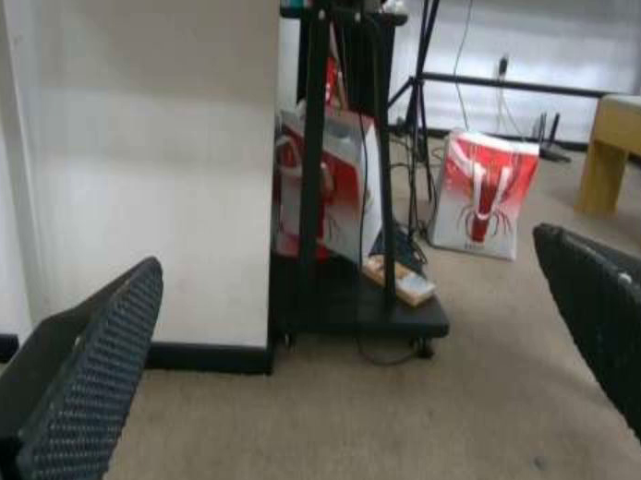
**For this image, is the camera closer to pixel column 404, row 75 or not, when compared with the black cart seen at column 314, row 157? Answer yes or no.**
no

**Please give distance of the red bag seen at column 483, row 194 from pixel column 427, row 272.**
Estimated: 27.9 cm.

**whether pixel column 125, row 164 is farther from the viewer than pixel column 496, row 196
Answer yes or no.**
no

